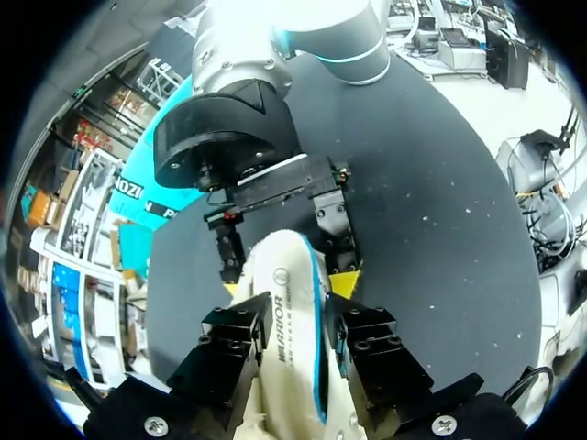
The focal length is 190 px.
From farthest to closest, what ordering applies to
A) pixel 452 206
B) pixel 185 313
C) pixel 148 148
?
1. pixel 185 313
2. pixel 148 148
3. pixel 452 206

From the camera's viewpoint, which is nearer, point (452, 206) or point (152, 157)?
point (452, 206)

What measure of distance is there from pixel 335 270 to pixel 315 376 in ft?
0.230

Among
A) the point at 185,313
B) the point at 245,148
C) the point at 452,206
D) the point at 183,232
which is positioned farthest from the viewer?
the point at 183,232

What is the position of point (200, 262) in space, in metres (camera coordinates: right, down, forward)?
(-0.142, 0.054, 0.252)

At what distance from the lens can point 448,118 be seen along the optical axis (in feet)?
0.486

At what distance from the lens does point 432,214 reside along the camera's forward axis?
13.6cm

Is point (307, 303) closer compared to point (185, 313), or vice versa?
point (307, 303)

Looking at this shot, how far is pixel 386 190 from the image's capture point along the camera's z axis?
16.3cm

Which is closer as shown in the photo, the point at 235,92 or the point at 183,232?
the point at 235,92

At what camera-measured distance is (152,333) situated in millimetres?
278

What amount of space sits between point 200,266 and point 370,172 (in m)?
0.249

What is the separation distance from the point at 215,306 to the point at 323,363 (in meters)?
0.172

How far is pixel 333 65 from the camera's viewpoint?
0.658ft

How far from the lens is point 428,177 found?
0.146 meters

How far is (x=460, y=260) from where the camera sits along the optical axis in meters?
0.112

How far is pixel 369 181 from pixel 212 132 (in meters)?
0.144

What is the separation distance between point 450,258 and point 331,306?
0.351 ft

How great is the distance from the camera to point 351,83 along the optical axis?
0.233 m

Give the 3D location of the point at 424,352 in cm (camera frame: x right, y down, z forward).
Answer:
(9.7, 9.8, 10.2)

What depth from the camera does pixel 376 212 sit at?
0.528 ft

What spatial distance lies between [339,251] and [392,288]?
0.187 ft

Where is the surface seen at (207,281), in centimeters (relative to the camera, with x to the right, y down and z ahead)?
(-12.2, 7.6, 23.2)
